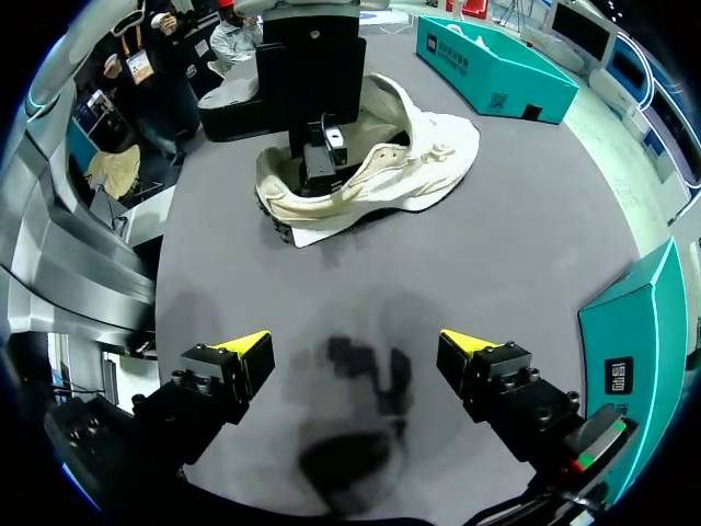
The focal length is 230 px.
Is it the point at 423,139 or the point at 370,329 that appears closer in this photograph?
the point at 423,139

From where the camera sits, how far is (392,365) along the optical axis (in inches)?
8.56

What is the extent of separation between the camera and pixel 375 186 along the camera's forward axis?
226mm

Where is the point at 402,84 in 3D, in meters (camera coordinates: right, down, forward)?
(0.104, -0.368, 0.410)

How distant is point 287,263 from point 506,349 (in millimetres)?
244

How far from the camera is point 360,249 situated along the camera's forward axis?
0.883 feet

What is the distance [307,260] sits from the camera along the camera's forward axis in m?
0.269

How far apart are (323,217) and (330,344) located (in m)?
0.137

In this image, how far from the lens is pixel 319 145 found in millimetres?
151

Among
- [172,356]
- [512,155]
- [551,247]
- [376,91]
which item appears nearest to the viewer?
[376,91]

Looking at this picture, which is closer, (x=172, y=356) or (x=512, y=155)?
(x=172, y=356)

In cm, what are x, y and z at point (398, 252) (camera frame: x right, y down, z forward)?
(4.9, 0.1, 26.4)

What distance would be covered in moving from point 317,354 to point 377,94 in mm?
276

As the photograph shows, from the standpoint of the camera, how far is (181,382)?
54mm

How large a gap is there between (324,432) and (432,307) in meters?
0.182

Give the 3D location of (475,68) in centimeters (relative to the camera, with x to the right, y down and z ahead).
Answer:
(23.4, -35.5, 29.8)

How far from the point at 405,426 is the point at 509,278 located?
0.210 meters

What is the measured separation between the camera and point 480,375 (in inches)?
2.50

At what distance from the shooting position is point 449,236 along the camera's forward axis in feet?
0.877

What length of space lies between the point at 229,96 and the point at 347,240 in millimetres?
199

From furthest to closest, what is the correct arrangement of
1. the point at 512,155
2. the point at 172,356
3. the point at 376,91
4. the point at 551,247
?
the point at 512,155, the point at 551,247, the point at 172,356, the point at 376,91

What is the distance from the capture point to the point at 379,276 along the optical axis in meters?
0.255

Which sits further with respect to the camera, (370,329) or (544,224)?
(544,224)
